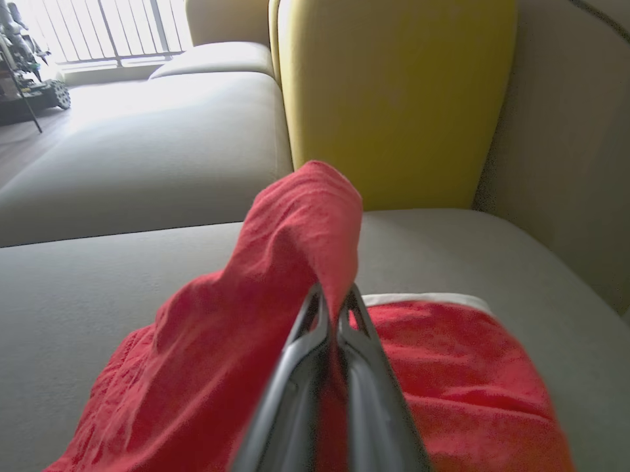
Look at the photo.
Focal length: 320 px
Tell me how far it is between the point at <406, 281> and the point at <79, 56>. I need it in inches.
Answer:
151.3 inches
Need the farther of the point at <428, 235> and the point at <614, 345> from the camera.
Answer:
the point at <428, 235>
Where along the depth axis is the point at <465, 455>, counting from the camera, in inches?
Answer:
5.9 inches
